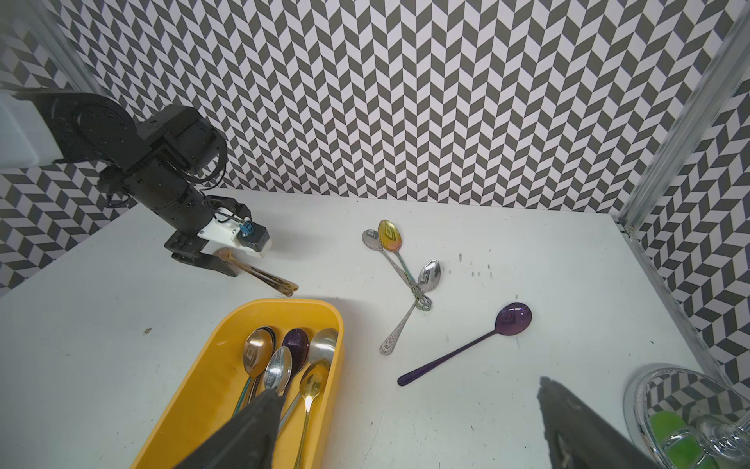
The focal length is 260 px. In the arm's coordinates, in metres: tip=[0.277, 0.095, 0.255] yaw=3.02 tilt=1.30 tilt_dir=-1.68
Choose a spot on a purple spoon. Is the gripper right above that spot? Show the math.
Purple spoon: at (513, 319)
Spot straight below the gripper: below the picture
Error right in the picture: about 0.167 m
Error up in the picture: about 0.181 m
Picture right, in the arm's axes = (cos(yaw), sin(yaw)) = (cos(3.02), sin(3.02)) = (-0.993, 0.121)
Picture up, in the arm's axes = (-sin(yaw), cos(yaw)) = (-0.121, -0.993)
Move = error right * picture right + error up * picture up = 0.167 * (-0.993, 0.121) + 0.181 * (-0.121, -0.993) = (-0.188, -0.160) m
New position = tip + move = (0.277, 0.095) + (-0.188, -0.160) = (0.089, -0.065) m
Distance to move = sqrt((-0.188)^2 + (-0.160)^2) = 0.247 m
Lined up (within 0.02 m)? 0.247 >= 0.02, so no
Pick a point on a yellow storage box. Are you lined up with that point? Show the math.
Yellow storage box: at (284, 302)
Spot straight below the gripper: below the picture
Error right in the picture: about -0.152 m
Error up in the picture: about 0.175 m
Picture right, in the arm's axes = (cos(yaw), sin(yaw)) = (cos(3.02), sin(3.02)) = (-0.993, 0.121)
Picture up, in the arm's axes = (-sin(yaw), cos(yaw)) = (-0.121, -0.993)
Move = error right * picture right + error up * picture up = -0.152 * (-0.993, 0.121) + 0.175 * (-0.121, -0.993) = (0.130, -0.192) m
New position = tip + move = (0.277, 0.095) + (0.130, -0.192) = (0.407, -0.097) m
Distance to move = sqrt(0.130^2 + (-0.192)^2) = 0.232 m
Lined up (within 0.02 m)? 0.232 >= 0.02, so no
